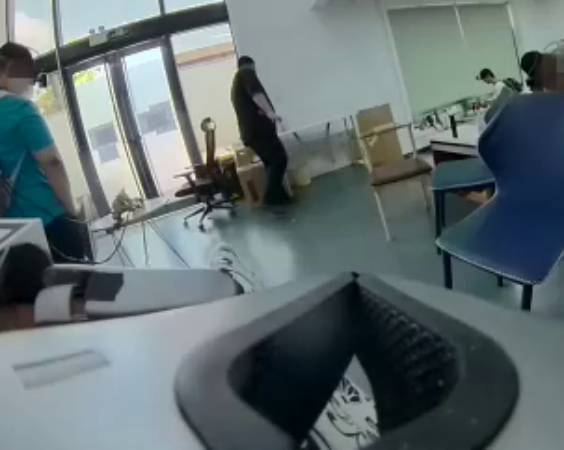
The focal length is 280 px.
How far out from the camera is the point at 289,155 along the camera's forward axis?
3.467m

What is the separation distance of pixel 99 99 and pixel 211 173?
6.706ft

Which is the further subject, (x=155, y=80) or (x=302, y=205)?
(x=155, y=80)

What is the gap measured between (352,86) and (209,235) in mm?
2696

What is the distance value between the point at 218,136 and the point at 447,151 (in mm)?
2995

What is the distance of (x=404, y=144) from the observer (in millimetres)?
3908

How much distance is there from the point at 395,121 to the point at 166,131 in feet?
10.883

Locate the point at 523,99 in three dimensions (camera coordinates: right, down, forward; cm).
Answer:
(80.7, -38.2, 65.0)

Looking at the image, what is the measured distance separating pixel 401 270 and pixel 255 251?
114.9 cm

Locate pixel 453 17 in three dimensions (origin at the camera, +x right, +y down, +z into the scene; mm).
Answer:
(2810, -3433, 3261)

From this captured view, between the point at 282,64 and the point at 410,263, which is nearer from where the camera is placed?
the point at 410,263

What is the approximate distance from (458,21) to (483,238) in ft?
16.076

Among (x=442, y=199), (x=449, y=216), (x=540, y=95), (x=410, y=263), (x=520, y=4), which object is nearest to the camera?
(x=540, y=95)

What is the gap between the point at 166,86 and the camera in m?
3.532

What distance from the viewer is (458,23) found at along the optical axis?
10.825 ft

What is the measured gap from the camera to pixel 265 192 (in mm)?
3135

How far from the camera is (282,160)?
289.7cm

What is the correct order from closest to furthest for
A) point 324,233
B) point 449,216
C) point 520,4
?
point 449,216 → point 324,233 → point 520,4

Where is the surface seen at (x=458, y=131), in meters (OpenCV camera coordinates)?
(1.272, -0.634, 1.684)

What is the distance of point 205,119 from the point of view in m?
3.059

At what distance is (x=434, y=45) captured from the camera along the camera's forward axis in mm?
3436

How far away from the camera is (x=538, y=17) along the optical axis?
273.9cm

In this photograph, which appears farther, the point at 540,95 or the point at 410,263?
the point at 410,263
